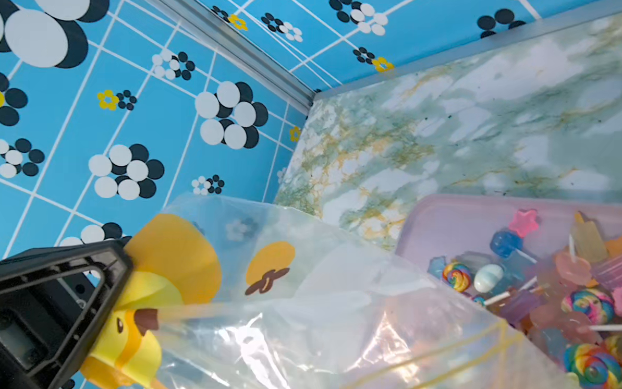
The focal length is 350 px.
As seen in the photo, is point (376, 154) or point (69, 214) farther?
point (69, 214)

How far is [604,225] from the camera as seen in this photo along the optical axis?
0.804 feet

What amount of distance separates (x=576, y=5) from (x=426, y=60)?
6.52 inches

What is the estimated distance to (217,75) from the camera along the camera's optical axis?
0.695 m

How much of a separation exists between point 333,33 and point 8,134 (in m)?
0.522

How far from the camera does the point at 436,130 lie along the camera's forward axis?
1.347 ft

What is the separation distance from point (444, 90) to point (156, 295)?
383 millimetres

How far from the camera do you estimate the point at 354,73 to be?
24.97 inches

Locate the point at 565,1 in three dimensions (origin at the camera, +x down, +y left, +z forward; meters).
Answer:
(-0.174, -0.248, 0.368)

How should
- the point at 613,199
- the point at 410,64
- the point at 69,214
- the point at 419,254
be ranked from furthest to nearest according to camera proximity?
the point at 69,214 > the point at 410,64 > the point at 419,254 > the point at 613,199

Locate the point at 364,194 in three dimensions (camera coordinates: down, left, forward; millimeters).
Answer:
(2, -70, 460)

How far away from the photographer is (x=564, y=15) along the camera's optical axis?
0.361 m

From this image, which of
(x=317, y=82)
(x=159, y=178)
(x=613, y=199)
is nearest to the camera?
(x=613, y=199)

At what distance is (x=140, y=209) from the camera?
2.091 ft

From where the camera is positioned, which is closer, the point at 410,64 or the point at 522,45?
the point at 522,45

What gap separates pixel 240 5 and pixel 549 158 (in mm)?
501

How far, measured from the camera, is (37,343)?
167mm

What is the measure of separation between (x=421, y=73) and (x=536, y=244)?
10.69 inches

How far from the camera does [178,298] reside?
0.164 meters

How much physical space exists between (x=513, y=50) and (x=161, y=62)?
54.8 centimetres

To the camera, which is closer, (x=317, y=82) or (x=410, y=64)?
(x=410, y=64)

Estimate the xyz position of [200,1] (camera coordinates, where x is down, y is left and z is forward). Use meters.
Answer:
(-0.306, 0.191, 0.625)

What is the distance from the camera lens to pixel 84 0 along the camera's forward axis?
0.573 metres
